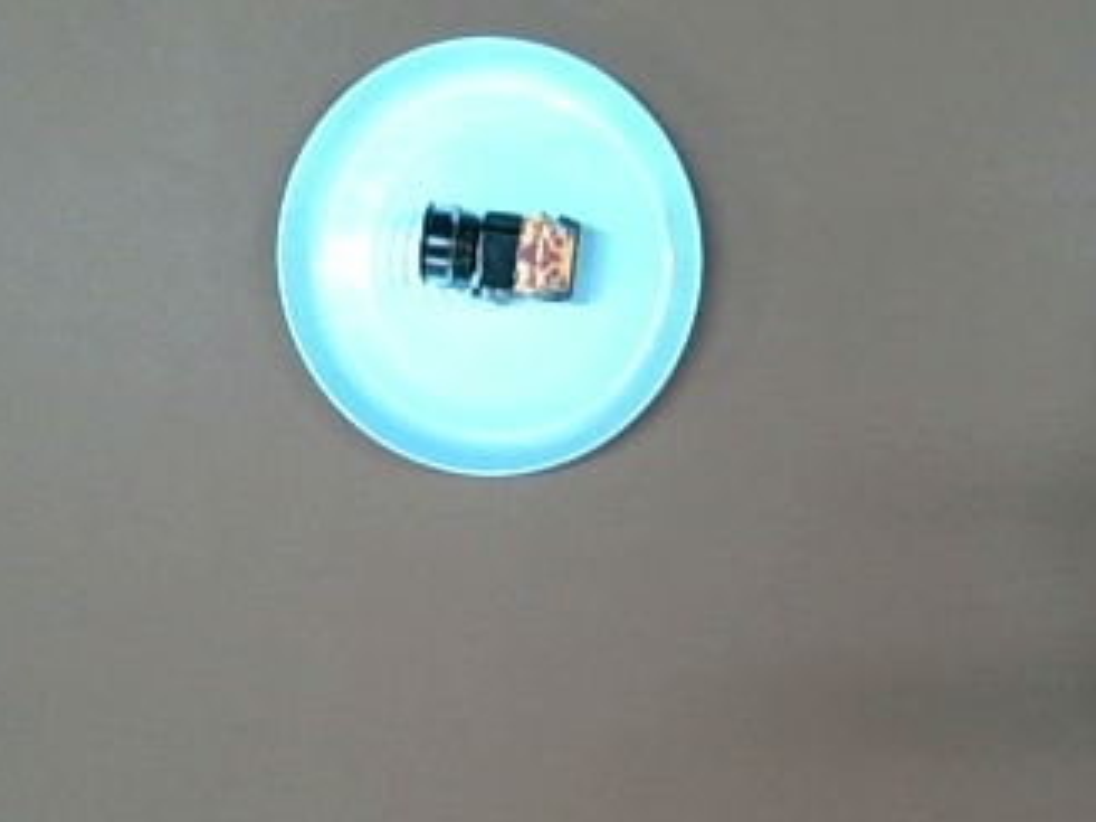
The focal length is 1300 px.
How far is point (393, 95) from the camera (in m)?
0.56
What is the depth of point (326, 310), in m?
0.57
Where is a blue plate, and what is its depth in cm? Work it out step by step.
Pixel: (484, 122)
Edges: (491, 38), (491, 474)
Span in pixels = 474 - 38 = 436 px
Real span ≈ 18.6 cm
Distance = focal length * real span / span in pixels = 1300 * 18.6 / 436 = 55.5 cm
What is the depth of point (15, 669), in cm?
61.9
